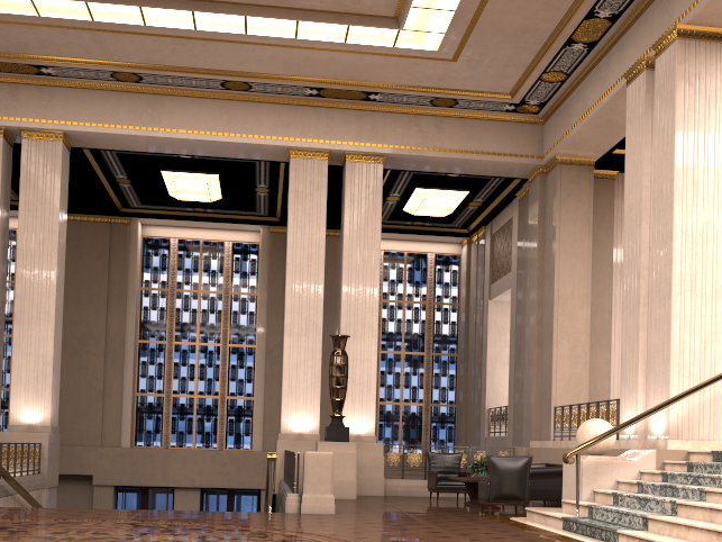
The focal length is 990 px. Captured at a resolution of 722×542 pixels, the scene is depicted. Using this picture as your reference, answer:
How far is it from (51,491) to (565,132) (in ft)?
36.6

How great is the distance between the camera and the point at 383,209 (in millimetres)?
23874

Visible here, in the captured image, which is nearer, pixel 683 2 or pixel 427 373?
pixel 683 2

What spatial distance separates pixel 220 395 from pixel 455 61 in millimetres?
11693

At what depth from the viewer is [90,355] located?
24.4 meters

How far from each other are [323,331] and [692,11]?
46.5ft

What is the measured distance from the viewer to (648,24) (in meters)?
14.2

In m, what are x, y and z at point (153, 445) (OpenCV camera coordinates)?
(-5.24, 4.39, 24.81)

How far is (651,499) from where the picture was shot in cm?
1002

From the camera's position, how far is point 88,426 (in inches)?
949

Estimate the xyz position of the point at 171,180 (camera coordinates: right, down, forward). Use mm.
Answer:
(-3961, -1848, 21354)

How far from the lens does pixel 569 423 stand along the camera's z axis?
54.5ft

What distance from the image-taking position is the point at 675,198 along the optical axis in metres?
12.6

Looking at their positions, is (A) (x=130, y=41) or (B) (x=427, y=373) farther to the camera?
(B) (x=427, y=373)

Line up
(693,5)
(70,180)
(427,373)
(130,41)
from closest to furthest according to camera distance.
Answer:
(693,5) < (130,41) < (70,180) < (427,373)

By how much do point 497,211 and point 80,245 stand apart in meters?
10.2

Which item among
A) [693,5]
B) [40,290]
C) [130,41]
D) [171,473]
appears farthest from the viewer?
[171,473]

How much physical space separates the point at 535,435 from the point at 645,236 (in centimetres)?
602

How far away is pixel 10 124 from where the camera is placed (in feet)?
59.9

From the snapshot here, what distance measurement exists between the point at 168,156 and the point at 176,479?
26.5 feet

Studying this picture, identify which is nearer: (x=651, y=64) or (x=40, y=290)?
(x=651, y=64)

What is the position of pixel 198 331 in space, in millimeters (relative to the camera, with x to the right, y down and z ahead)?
(-4141, 1543, 25399)

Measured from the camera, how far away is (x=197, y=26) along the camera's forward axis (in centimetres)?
1613
